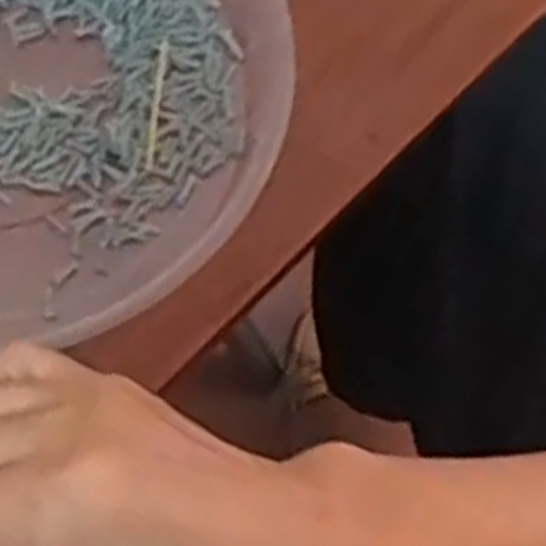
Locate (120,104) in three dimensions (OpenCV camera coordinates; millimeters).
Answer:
(-62, -68, 453)

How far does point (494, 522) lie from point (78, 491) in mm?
127

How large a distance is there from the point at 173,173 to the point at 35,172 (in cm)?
5.5

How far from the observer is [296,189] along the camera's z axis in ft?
1.48

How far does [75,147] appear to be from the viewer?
17.46 inches

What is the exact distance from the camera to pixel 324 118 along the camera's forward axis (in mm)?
465

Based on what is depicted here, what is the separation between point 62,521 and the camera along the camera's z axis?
259 millimetres

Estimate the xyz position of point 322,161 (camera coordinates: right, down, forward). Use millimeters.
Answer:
(20, -45, 457)

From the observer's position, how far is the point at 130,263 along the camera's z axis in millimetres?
428

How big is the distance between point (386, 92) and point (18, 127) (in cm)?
15.0

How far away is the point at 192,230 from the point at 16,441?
173mm

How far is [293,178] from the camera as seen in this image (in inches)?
17.81

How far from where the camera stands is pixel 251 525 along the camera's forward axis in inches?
11.24

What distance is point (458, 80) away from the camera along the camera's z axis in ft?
1.54

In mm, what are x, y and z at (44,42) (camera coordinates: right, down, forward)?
(-95, -95, 463)

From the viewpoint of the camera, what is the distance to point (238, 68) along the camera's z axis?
0.46m

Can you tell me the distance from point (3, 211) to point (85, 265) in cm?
4.0
